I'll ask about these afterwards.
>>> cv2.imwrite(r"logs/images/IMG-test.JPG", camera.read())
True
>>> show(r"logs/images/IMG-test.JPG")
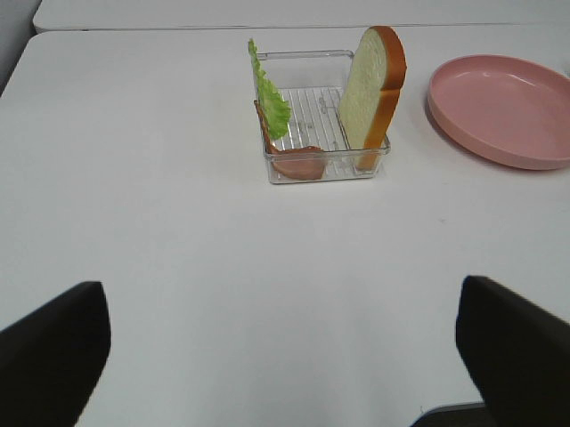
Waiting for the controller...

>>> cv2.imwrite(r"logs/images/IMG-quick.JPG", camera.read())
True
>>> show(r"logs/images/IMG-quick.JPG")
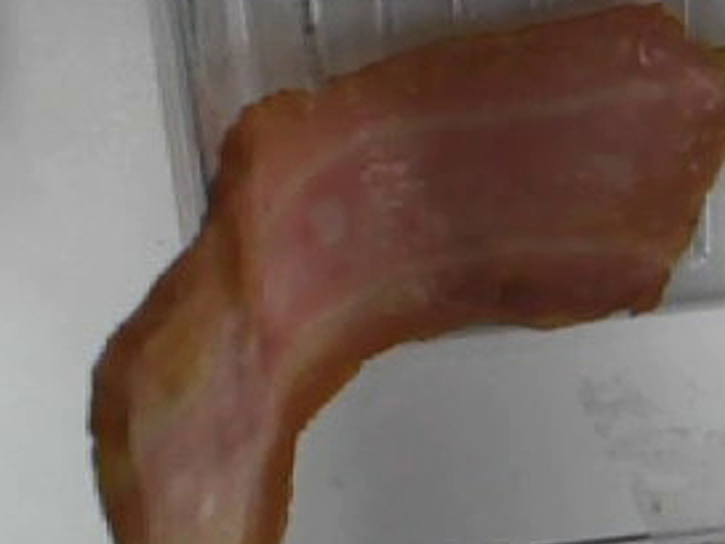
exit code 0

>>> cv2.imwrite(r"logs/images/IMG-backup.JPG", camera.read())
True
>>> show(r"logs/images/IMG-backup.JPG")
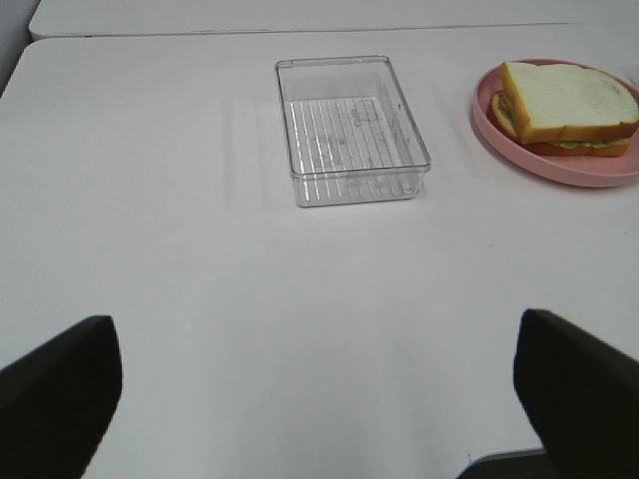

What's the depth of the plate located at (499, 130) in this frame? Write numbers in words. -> Five hundred fifty-three millimetres.
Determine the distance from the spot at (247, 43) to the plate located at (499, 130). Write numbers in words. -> Three hundred fifty-one millimetres.
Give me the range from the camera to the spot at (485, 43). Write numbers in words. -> Six hundred ninety-one millimetres.
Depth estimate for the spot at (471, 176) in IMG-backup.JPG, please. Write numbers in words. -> Five hundred eighteen millimetres.
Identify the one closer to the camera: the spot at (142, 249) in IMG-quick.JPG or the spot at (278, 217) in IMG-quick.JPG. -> The spot at (278, 217) in IMG-quick.JPG.
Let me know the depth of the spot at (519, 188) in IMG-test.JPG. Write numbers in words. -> Four hundred ninety-two millimetres.
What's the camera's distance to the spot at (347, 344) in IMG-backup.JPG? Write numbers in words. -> Three hundred eighty-seven millimetres.
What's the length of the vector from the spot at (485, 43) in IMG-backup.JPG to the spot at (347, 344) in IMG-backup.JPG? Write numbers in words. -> Five hundred four millimetres.
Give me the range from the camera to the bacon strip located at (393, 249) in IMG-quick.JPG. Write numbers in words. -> One hundred eighty-six millimetres.
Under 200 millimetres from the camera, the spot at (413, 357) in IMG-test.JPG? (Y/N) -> N.
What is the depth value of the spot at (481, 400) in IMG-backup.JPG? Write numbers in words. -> Three hundred sixty-one millimetres.
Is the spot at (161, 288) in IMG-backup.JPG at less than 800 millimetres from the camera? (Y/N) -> Y.
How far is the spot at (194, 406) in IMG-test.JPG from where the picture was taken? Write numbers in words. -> Three hundred thirty-one millimetres.
